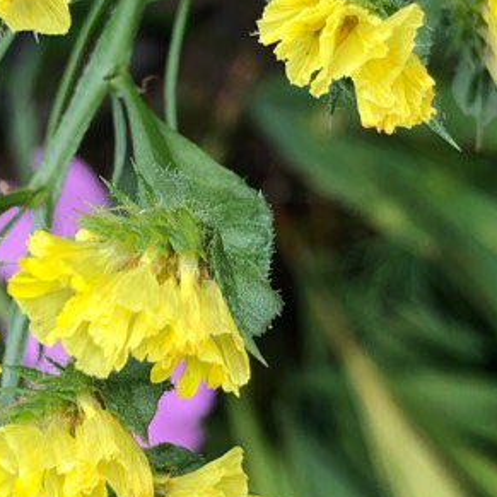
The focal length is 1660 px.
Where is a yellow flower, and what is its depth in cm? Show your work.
Location: (130, 308)
Edges: (19, 263), (246, 356)
Apparent span = √((246 - 19)² + (356 - 263)²) = 245 px
Physical span ≈ 2.3 cm
Depth = focal length × physical span / apparent span = 1660 × 2.3 / 245 = 15.6 cm
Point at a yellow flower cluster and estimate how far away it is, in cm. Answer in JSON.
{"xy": [91, 480], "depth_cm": 15.3}
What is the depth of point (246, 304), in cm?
16.6
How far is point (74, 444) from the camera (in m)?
0.156
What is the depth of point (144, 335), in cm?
15.5
